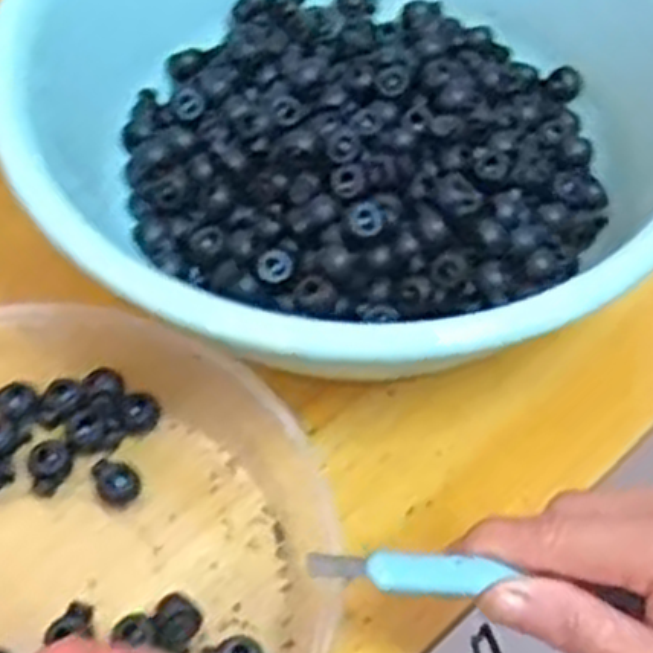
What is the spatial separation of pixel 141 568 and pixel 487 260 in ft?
0.61

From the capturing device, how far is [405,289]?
1.576 ft

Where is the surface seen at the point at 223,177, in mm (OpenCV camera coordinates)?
(-46, -67, 518)

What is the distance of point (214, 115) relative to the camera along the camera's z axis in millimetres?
541

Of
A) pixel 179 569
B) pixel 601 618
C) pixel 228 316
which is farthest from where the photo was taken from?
pixel 179 569

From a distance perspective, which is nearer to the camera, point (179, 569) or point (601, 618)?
point (601, 618)

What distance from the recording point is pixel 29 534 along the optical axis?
1.484 feet

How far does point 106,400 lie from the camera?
18.30 inches

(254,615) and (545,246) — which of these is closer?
(254,615)

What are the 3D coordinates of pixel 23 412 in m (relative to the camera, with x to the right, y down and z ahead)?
(-0.124, 0.035, 0.477)

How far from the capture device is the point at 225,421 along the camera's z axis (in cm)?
47.6

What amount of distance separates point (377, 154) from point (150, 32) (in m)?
0.14

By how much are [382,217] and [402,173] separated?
0.088 feet

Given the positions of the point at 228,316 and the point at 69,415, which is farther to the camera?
the point at 69,415

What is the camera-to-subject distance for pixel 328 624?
43.1 centimetres

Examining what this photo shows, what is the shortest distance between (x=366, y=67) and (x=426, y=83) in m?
0.03

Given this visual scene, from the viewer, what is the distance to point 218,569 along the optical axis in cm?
44.6

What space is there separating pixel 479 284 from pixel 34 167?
0.18 m

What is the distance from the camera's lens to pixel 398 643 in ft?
1.39

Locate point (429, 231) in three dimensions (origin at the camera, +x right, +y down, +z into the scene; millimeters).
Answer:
(44, -41, 484)

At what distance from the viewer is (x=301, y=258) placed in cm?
48.8

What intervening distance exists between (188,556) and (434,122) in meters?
0.22

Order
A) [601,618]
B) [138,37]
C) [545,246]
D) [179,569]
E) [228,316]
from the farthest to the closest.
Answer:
[138,37] → [545,246] → [179,569] → [228,316] → [601,618]
